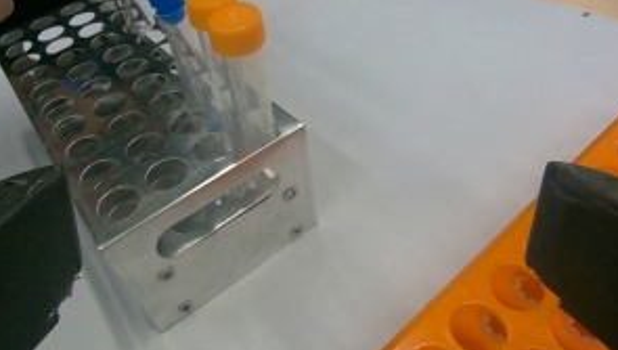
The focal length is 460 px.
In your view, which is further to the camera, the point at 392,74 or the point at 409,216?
the point at 392,74

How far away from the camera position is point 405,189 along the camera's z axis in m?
0.27

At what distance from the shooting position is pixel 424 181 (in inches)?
10.66

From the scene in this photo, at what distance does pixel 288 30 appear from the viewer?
0.41 meters

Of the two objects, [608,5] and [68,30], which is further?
[608,5]

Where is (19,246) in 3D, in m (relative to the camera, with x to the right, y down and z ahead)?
(-0.044, 0.011, 0.066)

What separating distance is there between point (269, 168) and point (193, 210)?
4.0 cm

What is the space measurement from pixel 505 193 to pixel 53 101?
10.01 inches

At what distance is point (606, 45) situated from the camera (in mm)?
338

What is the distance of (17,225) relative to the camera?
0.07 m

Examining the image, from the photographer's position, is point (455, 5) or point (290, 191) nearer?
point (290, 191)

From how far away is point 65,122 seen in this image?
0.23 m

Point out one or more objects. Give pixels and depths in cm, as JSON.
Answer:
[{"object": "metal rack", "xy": [143, 170], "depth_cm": 19.4}]

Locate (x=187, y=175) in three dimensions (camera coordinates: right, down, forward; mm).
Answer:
(-52, 0, 190)

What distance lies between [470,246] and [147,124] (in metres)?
0.17

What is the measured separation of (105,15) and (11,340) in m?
0.29

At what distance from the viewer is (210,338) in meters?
0.22

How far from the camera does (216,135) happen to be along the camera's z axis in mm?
206
